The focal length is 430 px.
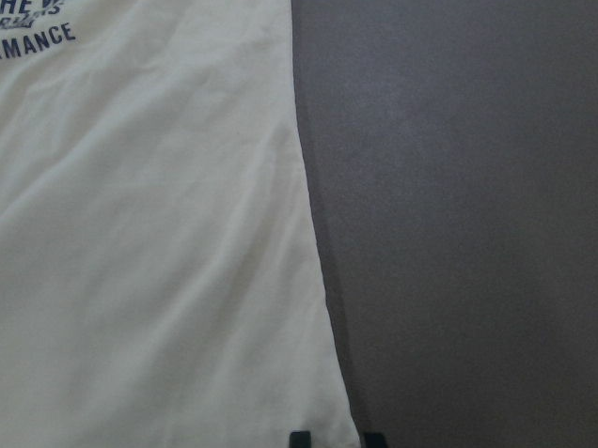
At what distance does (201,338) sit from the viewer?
169 mm

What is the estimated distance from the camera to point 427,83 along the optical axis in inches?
8.73

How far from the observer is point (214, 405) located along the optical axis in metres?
0.159

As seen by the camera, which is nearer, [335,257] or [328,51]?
[335,257]

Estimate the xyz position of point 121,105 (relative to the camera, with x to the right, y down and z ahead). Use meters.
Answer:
(-0.086, -0.057, 0.211)

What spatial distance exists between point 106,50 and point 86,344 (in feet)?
0.491

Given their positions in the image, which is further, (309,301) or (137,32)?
(137,32)

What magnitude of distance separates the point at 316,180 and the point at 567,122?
0.415 feet

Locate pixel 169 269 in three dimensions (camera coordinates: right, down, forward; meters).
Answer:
(-0.054, 0.019, 0.181)

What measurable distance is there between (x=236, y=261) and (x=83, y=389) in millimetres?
74

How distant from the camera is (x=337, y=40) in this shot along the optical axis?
0.235 m

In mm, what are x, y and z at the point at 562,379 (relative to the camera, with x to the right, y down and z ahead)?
(99, 59, 162)

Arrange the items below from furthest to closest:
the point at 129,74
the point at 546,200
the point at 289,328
the point at 129,74 > the point at 546,200 > the point at 289,328

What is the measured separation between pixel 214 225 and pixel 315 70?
0.100 metres

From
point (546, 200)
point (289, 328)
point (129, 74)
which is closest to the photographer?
point (289, 328)

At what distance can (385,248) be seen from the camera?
0.608ft

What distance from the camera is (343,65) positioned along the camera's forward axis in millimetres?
228

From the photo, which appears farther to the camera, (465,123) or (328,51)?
(328,51)

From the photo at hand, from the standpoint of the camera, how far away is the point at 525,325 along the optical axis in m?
0.171

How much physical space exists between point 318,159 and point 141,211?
0.083 metres

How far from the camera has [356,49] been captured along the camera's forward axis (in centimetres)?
23.2

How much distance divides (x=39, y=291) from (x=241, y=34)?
0.163 meters

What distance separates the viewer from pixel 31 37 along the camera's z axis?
0.230 m
